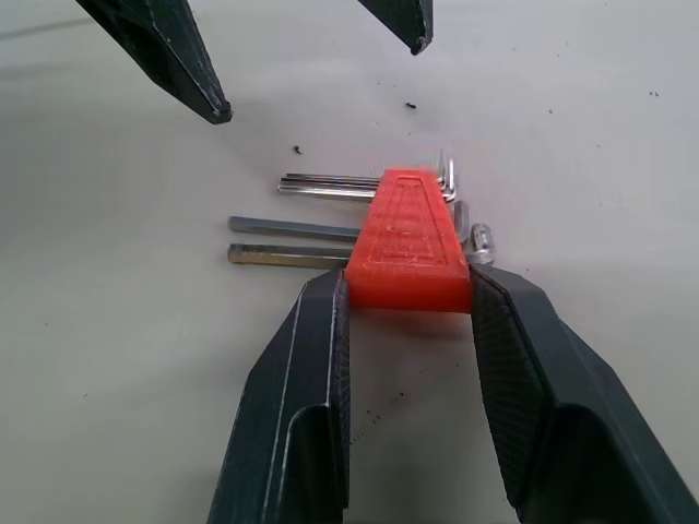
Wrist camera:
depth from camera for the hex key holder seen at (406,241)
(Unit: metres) The estimated depth of the hex key holder seen at (406,241) from the camera is 0.099 m.
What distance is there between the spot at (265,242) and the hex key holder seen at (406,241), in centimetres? From the spot at (265,242) to the hex key holder seen at (406,241) it is 4.1 cm.
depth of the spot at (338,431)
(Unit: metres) The estimated depth of the spot at (338,431) from the camera is 0.062 m.
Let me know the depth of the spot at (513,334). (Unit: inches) Along the camera's viewing axis, the spot at (513,334) is 2.7 in out.
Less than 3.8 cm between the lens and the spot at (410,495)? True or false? false
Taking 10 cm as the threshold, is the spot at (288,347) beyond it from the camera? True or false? false
